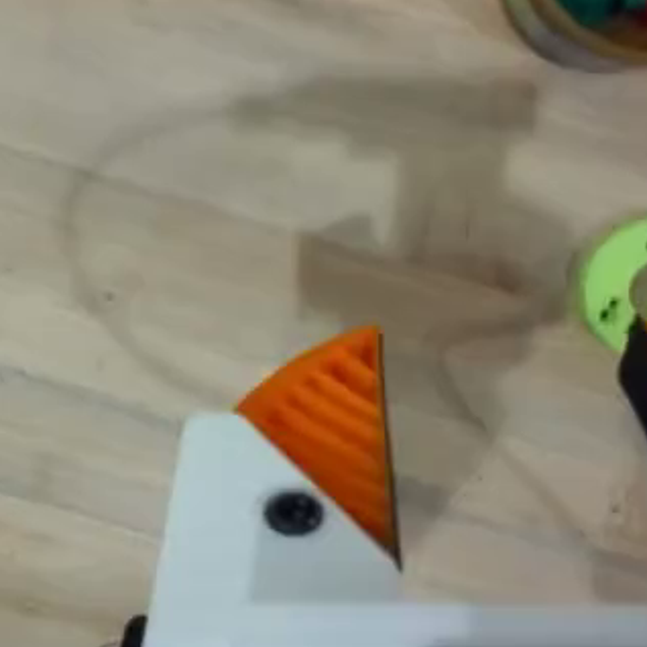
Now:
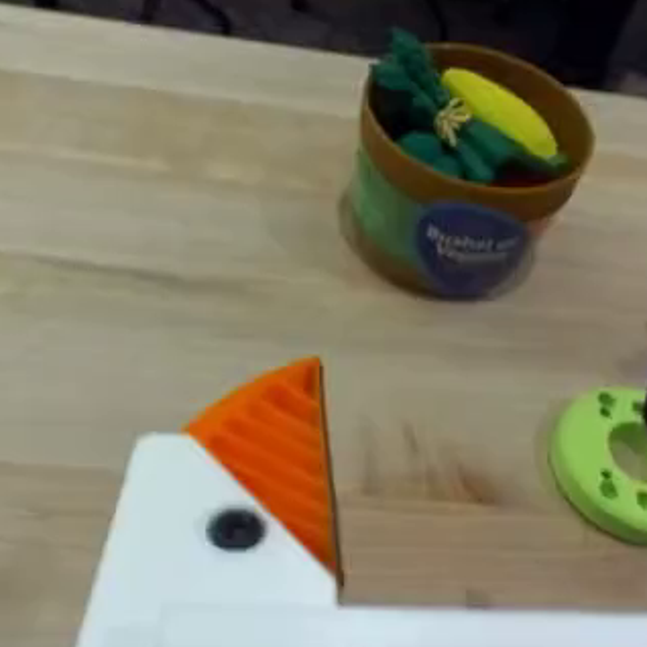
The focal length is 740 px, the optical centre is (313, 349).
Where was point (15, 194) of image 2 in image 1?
[78, 363]
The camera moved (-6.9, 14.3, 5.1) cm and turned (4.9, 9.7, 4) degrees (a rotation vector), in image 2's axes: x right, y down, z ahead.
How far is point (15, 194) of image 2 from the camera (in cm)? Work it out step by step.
Match in image 1: (78, 363)
Lens distortion: small
With the camera's turn undone = (78, 363) rotated by (-4.9, -9.7, -4) degrees = (-67, 452)
Parallax in y = 452 - 194 = 258 px
Pixels from centre = 452 - 349 = 103 px
Depth = (focal length * move down - pixels from centre * move ahead) / parallax = (740 * 14.3 - 103 * 5.1) / 258 = (10582 - 525.3) / 258 = 10056.7 / 258 = 39.0 cm
